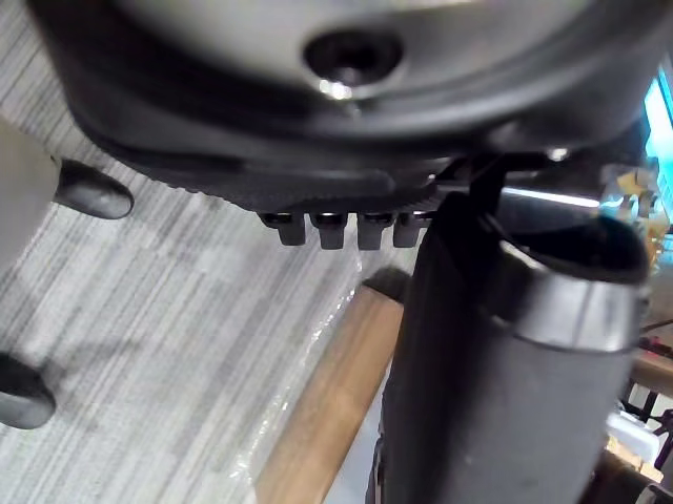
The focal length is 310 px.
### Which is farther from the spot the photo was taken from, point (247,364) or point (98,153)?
Point (247,364)

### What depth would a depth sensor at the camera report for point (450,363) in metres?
0.053 m

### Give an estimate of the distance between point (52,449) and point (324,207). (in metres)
0.805 m

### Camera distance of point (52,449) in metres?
0.571 m

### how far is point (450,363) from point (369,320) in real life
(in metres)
0.668 m

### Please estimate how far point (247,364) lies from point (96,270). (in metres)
0.344 m

